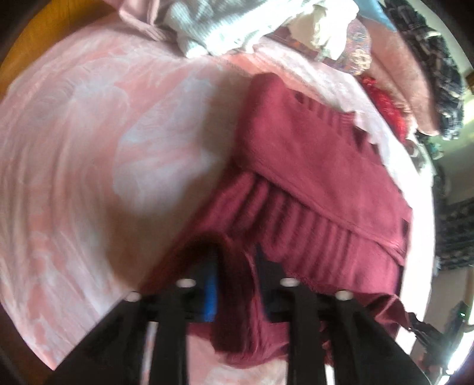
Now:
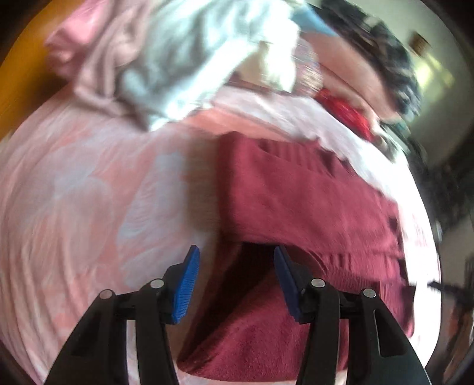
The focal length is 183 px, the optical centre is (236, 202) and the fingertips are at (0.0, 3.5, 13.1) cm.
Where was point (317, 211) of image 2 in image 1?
[336, 176]
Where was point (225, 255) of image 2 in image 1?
[229, 183]
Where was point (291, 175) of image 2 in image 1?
[320, 131]
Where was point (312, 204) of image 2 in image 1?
[334, 167]
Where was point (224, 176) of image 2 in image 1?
[251, 105]
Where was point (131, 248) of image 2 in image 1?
[130, 153]
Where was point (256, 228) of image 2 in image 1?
[271, 162]
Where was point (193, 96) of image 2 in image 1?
[237, 33]
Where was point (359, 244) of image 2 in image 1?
[369, 230]
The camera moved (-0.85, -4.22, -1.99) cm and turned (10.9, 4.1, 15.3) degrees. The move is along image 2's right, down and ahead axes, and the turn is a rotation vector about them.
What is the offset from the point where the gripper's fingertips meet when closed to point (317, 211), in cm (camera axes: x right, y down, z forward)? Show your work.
Same point in image 1: (336, 176)
Lens distortion: too large to triangulate
Depth by eye ≈ 27.3 cm
Right of the camera ≈ 12.9 cm
Down from the camera ≈ 1.6 cm
Offset = (right, down, depth) − fingertips = (12.9, 1.6, 27.3) − (0.0, 3.5, 13.1) = (12.9, -1.9, 14.2) cm
Between the fingers? no
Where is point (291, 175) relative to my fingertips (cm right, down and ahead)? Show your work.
Same point in image 1: (320, 131)
Lens distortion: too large to triangulate
Depth by eye ≈ 29.5 cm
Right of the camera ≈ 9.3 cm
Down from the camera ≈ -4.5 cm
Offset = (right, down, depth) − fingertips = (9.3, -4.5, 29.5) − (0.0, 3.5, 13.1) = (9.3, -8.0, 16.4) cm
Between the fingers? no
